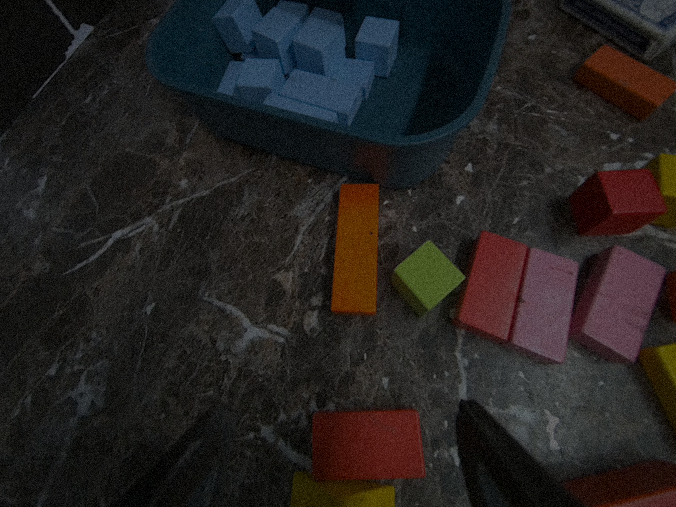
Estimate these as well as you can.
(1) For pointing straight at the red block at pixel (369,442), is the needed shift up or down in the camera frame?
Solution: Down.
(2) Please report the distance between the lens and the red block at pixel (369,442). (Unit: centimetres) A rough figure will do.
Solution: Around 16 centimetres.
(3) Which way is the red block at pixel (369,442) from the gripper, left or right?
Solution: Right.
